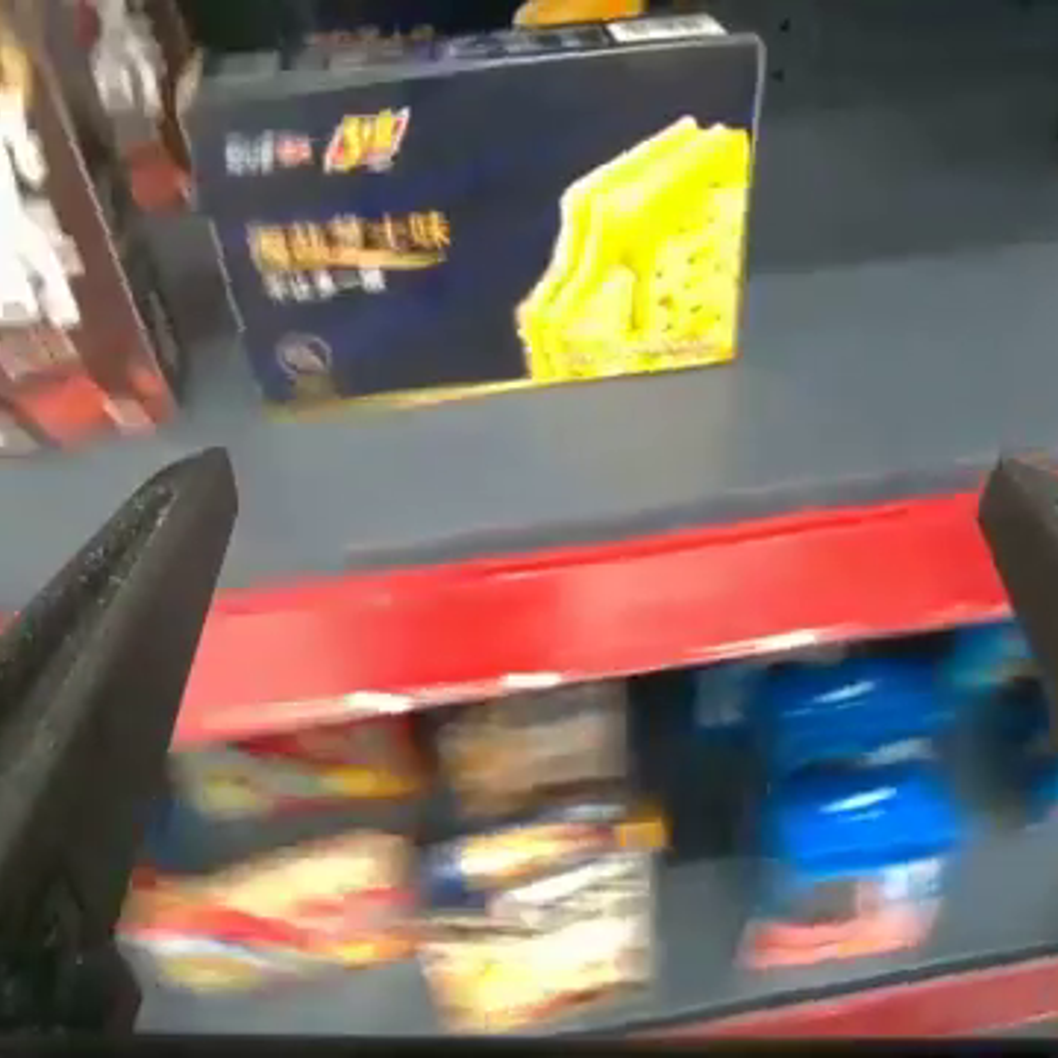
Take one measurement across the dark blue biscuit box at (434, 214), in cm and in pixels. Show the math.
Real size ≈ 15.5 cm
Opposite edges: (217, 234), (747, 187)
Size in pixels = sqrt((747 - 217)^2 + (234 - 187)^2) = 532 px
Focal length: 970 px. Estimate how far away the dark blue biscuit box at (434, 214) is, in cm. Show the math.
Depth = focal length * real size / size in pixels = 970 * 15.5 / 532 = 28.3 cm
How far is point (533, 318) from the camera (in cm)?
30.5
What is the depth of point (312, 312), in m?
0.290
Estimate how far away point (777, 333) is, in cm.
34.7
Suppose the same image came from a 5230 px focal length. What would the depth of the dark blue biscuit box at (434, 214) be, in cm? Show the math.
Depth = focal length * real size / size in pixels = 5230 * 15.5 / 532 = 152.4 cm
